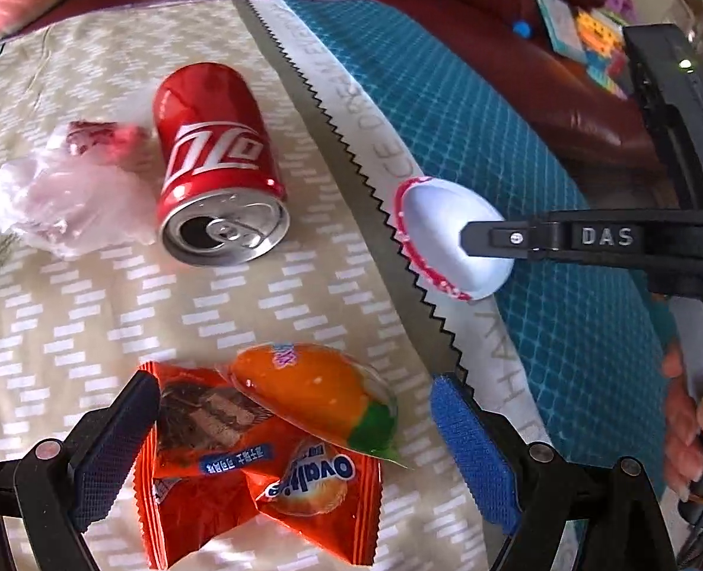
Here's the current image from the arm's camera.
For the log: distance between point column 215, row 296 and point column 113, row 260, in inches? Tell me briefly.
Looks like 2.2 in.
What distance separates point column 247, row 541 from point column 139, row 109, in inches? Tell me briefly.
Best guess: 10.0 in.
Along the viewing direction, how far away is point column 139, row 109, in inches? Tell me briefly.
Estimated at 7.6 in.
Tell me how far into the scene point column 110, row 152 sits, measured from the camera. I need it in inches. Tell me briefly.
Somewhere near 5.3 in.
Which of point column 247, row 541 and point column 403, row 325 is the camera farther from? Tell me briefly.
Point column 403, row 325, I'd say.
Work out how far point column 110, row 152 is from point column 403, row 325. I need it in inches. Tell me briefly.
~6.5 in
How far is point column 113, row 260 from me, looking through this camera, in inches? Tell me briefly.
Around 5.8 in.
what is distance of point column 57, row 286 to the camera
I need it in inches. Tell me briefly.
Looks like 5.2 in.
